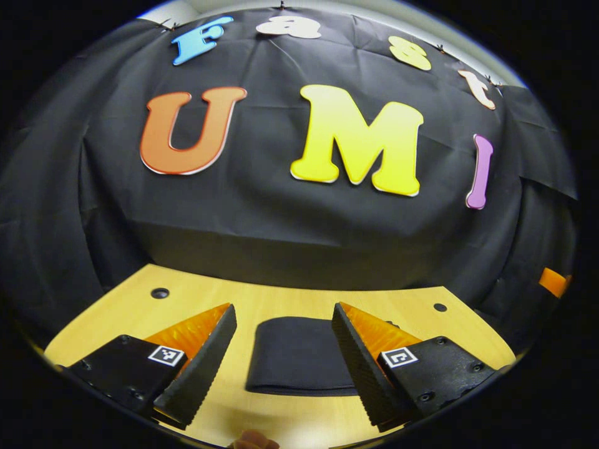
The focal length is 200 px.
Q: The spot at pixel (224, 215) and the spot at pixel (367, 347): distance?
A. 0.159 m B. 0.454 m C. 0.769 m D. 0.268 m
A: B
Q: The spot at pixel (417, 325) — depth?
A. 0.554 m B. 0.799 m C. 0.384 m
A: C
Q: how far between the spot at pixel (134, 249) and the spot at pixel (309, 137)
A. 0.672 m B. 1.368 m
A: A
